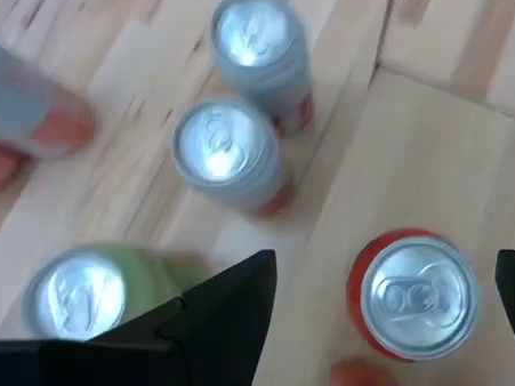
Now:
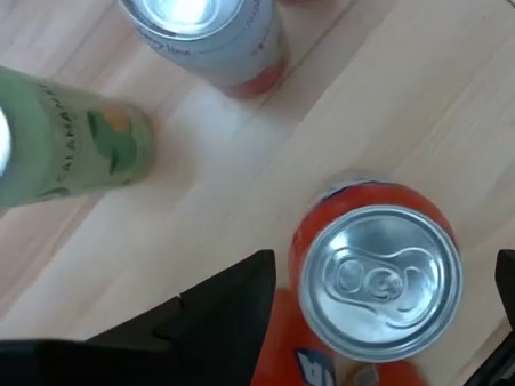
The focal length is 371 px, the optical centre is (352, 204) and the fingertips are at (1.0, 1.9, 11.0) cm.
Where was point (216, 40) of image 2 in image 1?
[247, 179]
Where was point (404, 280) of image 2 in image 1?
[434, 289]
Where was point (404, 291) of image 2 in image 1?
[437, 298]
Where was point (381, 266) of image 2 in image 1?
[415, 284]
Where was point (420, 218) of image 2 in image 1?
[431, 243]
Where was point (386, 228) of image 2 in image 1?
[409, 257]
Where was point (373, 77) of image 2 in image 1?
[363, 169]
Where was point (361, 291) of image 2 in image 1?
[407, 306]
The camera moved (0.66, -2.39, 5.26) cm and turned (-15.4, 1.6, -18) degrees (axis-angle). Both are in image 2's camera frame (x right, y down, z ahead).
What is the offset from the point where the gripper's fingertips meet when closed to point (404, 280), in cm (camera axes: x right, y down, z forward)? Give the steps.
In image 1: (434, 289)
Lens distortion: small
With the camera's turn undone = (434, 289) rotated by (15.4, -1.6, 18) degrees = (407, 208)
Parallax in y = 208 - 280 = -72 px
Pixels from centre = 208 - 204 = 4 px
Depth = (focal length * move down - pixels from centre * move ahead) / parallax = (371 * (-2.39) - 4 * 5.26) / (-72) = (-886.69 - 21.04) / (-72) = -907.73 / (-72) = 12.6 cm
Right of the camera = (x - centre x) * depth / focal length = (404 - 352) * 12.6 / 371 = 1.8 cm
Down from the camera = (y - centre y) * depth / focal length = (280 - 204) * 12.6 / 371 = 2.6 cm
From the fingertips = (right, down, depth) - fingertips = (1.8, 2.6, 12.6) - (1.0, 1.9, 11.0) = (0.8, 0.7, 1.6) cm
Between the fingers? maybe
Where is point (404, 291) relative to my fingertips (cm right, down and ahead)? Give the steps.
In image 1: (437, 298)
Lens distortion: small
With the camera's turn undone = (437, 298) rotated by (15.4, -1.6, 18) degrees = (407, 217)
Parallax in y = 217 - 291 = -74 px
Pixels from centre = 217 - 204 = 13 px
Depth = (focal length * move down - pixels from centre * move ahead) / parallax = (371 * (-2.39) - 13 * 5.26) / (-74) = (-886.69 - 68.38) / (-74) = -955.07 / (-74) = 12.9 cm
Right of the camera = (x - centre x) * depth / focal length = (404 - 352) * 12.9 / 371 = 1.8 cm
Down from the camera = (y - centre y) * depth / focal length = (291 - 204) * 12.9 / 371 = 3.0 cm
From the fingertips = (right, down, depth) - fingertips = (1.8, 3.0, 12.9) - (1.0, 1.9, 11.0) = (0.8, 1.1, 1.9) cm
Between the fingers? maybe
